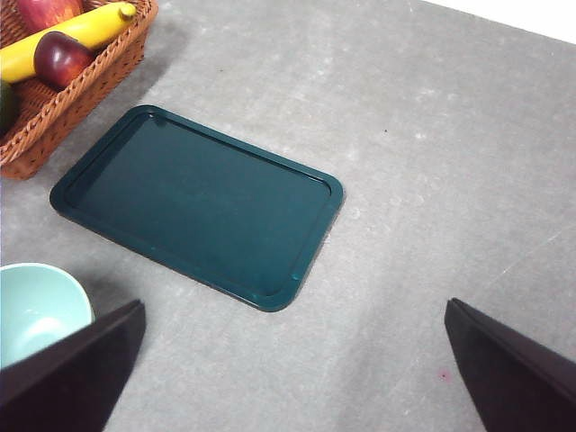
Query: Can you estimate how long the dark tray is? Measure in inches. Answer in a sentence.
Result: I'd guess 10.8 inches.
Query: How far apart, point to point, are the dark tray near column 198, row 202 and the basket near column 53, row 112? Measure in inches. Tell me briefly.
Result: Approximately 6.4 inches.
